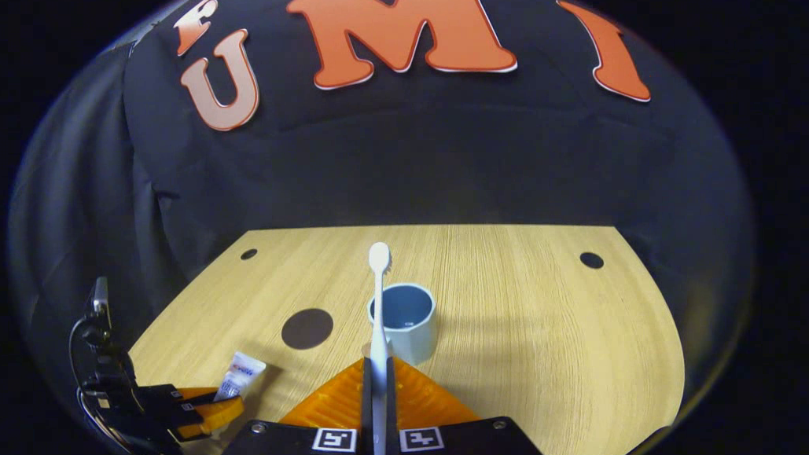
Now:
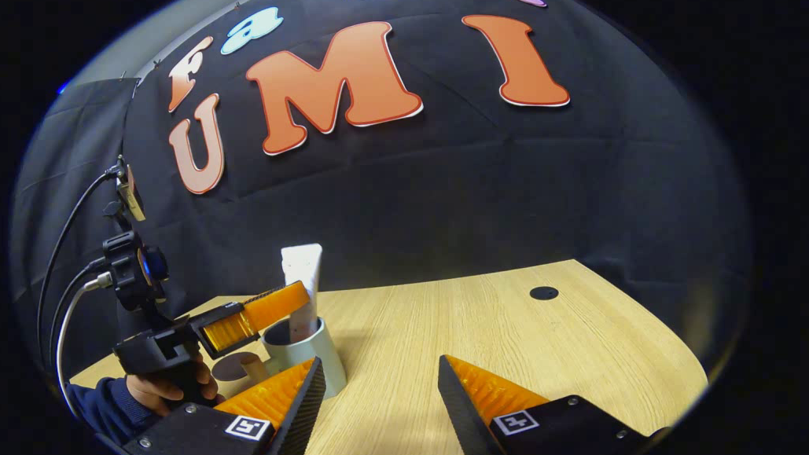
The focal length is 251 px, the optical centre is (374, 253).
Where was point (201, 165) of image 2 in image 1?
[227, 101]
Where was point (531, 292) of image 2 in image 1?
[581, 257]
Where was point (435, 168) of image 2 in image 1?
[515, 125]
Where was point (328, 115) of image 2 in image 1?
[403, 53]
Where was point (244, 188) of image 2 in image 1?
[287, 123]
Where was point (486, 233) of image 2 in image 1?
[547, 192]
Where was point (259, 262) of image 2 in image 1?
[301, 197]
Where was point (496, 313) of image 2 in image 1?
[552, 275]
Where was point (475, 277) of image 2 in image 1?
[528, 230]
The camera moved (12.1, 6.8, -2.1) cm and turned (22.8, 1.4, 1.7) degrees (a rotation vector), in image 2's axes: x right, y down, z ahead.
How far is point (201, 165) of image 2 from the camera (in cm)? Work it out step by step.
In image 1: (227, 101)
Lens distortion: too large to triangulate
Depth by eye ≈ 55.2 cm
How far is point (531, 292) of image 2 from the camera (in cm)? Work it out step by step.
In image 1: (581, 257)
Lens distortion: too large to triangulate
Depth by eye ≈ 37.0 cm
